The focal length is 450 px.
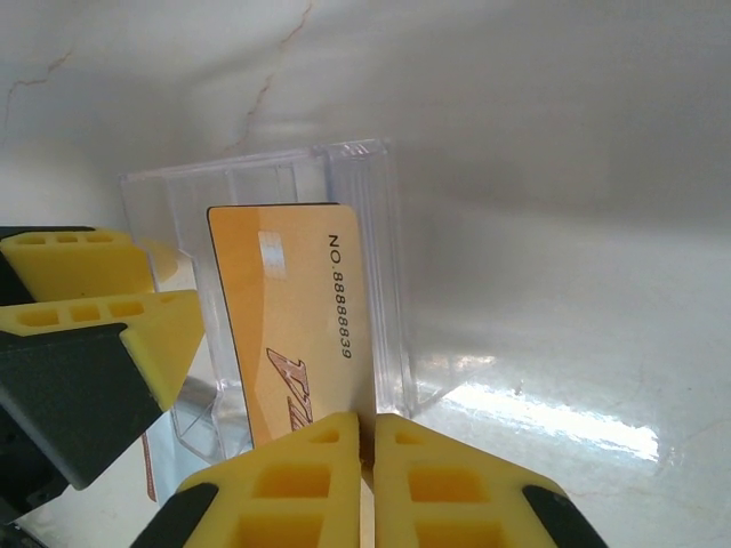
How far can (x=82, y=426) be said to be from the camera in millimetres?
136

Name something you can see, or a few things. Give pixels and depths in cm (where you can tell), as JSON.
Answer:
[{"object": "clear plastic box", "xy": [376, 227]}, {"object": "tan-orange credit card", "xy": [291, 320], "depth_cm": 10.2}]

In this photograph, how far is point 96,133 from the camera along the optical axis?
0.731 feet

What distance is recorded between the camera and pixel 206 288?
18.9 cm

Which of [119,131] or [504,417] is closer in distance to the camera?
[504,417]

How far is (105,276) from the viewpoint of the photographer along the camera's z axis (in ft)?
0.638

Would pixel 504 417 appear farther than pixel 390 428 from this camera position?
Yes

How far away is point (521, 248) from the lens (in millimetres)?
134

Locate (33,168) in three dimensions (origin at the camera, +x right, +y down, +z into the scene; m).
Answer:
(-0.194, -0.062, 0.262)

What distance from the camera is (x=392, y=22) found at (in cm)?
13.5

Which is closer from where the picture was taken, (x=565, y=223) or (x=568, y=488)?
(x=565, y=223)

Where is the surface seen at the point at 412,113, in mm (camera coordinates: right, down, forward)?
(15, -50, 139)

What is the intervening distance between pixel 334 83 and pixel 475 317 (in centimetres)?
9.1

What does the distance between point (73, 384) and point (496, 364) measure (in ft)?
0.425

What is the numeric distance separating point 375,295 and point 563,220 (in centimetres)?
6.8

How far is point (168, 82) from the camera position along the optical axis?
0.620ft

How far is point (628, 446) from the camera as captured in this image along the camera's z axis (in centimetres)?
13.3

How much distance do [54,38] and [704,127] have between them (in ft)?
0.894
